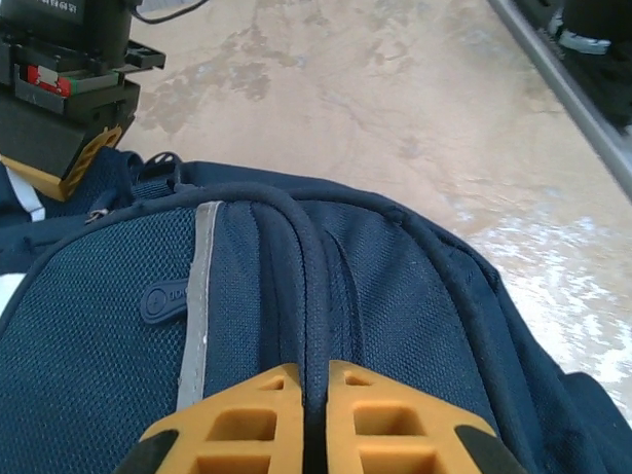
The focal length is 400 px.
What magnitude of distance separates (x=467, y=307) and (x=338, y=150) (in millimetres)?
219

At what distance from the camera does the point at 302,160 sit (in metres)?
0.319

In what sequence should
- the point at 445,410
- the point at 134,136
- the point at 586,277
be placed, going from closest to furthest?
the point at 445,410 < the point at 586,277 < the point at 134,136

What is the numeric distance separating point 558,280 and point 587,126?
131 mm

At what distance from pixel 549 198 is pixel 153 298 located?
255 mm

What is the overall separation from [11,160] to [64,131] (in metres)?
0.036

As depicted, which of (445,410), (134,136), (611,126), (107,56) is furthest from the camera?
(134,136)

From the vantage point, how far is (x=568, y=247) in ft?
0.808

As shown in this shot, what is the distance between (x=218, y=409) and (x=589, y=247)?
9.99 inches

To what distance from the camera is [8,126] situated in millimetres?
201

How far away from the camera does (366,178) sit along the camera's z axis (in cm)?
30.0

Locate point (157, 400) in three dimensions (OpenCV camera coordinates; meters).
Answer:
(-0.044, 0.045, 0.110)

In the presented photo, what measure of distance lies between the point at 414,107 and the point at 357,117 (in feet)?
0.158

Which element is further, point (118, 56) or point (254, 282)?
point (118, 56)

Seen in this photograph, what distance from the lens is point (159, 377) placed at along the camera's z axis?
112 millimetres

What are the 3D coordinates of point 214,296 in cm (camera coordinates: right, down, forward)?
(-2.9, 1.7, 11.4)

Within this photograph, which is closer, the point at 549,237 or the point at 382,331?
the point at 382,331

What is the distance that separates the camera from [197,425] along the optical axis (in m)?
0.066

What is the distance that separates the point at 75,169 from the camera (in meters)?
0.215

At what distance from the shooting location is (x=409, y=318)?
0.382ft

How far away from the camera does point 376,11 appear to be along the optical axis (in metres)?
0.418

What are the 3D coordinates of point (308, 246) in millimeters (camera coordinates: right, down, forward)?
(-2, 2, 98)

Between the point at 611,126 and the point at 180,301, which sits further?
the point at 611,126
